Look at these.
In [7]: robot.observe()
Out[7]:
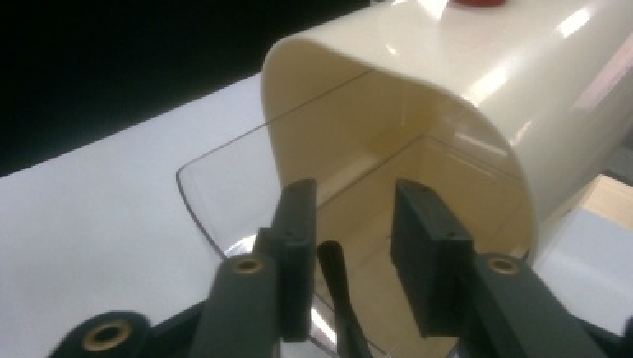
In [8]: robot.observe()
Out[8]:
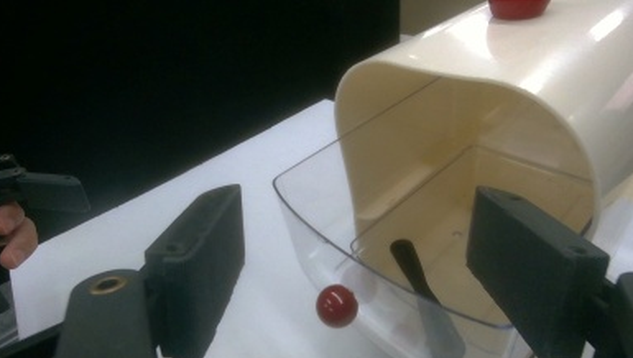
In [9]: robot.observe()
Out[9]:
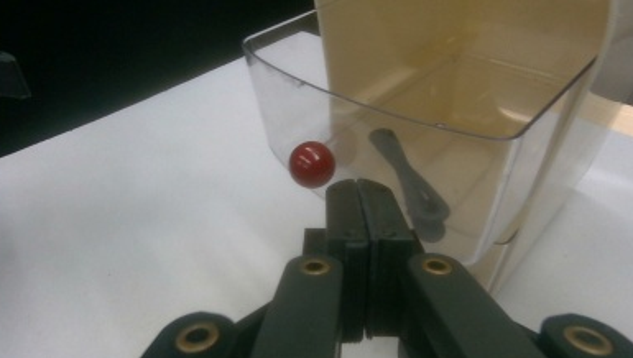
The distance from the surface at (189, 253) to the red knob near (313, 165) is one hundred ninety-four millimetres.
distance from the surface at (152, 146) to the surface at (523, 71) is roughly three hundred sixty-three millimetres
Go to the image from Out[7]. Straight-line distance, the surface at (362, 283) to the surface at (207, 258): one hundred thirty-seven millimetres.
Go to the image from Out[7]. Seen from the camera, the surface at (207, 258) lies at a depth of three hundred fourteen millimetres.
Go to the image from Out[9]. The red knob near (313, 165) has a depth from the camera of one hundred twenty-five millimetres.
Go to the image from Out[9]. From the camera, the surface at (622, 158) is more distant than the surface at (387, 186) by one hundred ninety-nine millimetres.
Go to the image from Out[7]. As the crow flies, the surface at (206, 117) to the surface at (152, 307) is two hundred seventy-five millimetres.
